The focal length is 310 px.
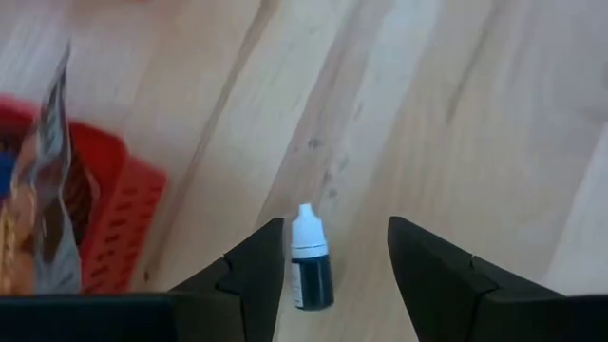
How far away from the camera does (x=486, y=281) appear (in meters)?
0.062

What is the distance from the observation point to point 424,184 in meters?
0.155

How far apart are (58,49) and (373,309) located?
23.7cm

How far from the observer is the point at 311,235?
5.78 inches

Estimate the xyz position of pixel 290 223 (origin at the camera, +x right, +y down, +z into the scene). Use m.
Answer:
(-0.009, 0.026, 0.161)

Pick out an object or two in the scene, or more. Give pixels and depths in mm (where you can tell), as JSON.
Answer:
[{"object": "tiny bottle", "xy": [311, 266], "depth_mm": 140}, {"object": "red bin", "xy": [108, 223]}]

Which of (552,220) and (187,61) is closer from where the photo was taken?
(552,220)

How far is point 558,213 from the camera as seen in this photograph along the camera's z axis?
0.146 meters

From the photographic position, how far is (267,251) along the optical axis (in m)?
0.079

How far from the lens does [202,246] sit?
0.166 metres

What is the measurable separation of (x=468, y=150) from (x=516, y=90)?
0.038 metres

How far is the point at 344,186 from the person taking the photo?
0.159 meters

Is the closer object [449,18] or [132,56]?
[449,18]

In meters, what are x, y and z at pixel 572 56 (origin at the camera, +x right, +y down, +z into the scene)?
(0.131, -0.058, 0.150)

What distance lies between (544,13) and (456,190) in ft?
0.328

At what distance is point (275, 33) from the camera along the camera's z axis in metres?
0.170

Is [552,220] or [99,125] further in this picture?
[99,125]

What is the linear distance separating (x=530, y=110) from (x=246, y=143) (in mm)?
145
